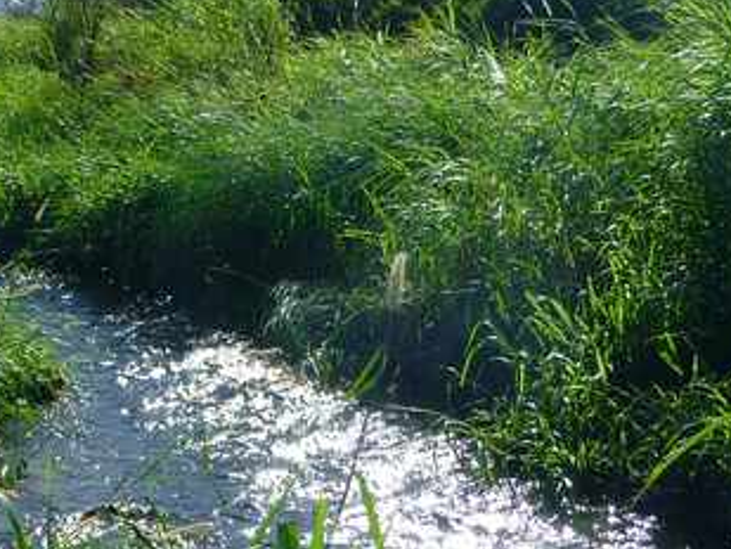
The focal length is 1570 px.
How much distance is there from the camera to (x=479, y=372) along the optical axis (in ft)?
18.8

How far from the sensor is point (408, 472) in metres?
5.16

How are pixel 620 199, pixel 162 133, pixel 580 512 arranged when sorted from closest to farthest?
1. pixel 580 512
2. pixel 620 199
3. pixel 162 133

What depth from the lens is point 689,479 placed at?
4.85 meters

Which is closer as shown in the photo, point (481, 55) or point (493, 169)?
point (493, 169)

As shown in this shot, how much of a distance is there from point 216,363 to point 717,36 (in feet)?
7.77

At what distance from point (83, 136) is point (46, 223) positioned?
4.17 feet

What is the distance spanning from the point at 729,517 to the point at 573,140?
1951 mm

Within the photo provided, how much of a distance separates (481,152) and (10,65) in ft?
22.1

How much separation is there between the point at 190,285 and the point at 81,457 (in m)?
2.52

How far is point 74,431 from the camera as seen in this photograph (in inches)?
219

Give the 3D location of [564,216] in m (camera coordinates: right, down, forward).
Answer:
(0.73, -0.22, 5.92)

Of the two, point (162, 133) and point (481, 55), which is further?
point (162, 133)

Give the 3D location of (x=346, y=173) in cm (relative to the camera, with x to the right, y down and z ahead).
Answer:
(-9, -47, 737)

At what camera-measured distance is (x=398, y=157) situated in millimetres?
7363

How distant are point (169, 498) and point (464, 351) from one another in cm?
158

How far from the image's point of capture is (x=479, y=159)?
22.2 feet

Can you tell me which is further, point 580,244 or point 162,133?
point 162,133

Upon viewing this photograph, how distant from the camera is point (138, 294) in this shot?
7843mm

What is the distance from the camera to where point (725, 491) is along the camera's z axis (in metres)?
4.72

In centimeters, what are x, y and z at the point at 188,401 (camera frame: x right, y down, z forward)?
(-68, 49, 600)

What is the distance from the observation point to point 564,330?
551 centimetres

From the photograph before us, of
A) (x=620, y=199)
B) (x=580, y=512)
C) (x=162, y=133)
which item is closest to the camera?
(x=580, y=512)
